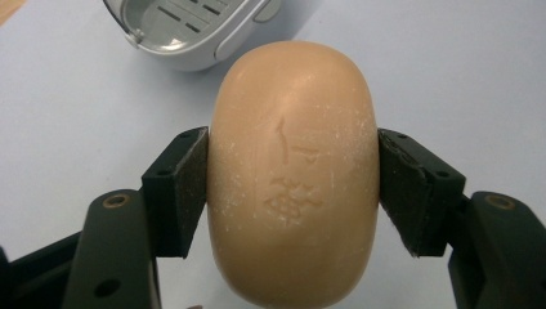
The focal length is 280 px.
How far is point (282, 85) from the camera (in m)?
0.082
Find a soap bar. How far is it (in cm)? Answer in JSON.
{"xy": [292, 183], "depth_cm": 7.7}
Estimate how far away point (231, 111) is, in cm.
8.6
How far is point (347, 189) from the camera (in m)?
0.080
